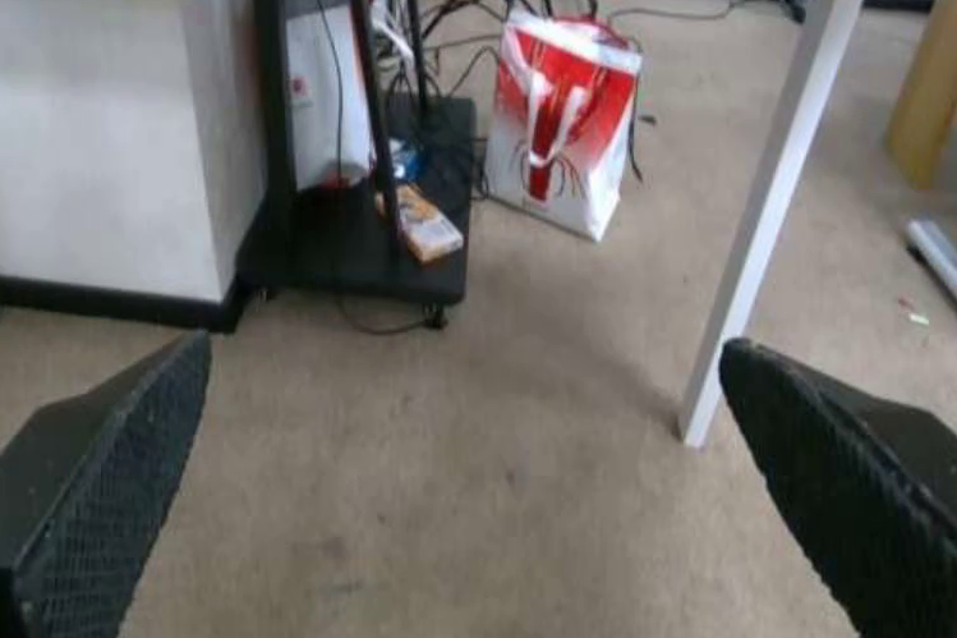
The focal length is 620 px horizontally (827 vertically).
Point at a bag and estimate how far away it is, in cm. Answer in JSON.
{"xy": [567, 74], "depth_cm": 122.9}
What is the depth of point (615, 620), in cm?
76.6
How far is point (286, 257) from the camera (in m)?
1.118
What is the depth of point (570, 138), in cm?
124.7
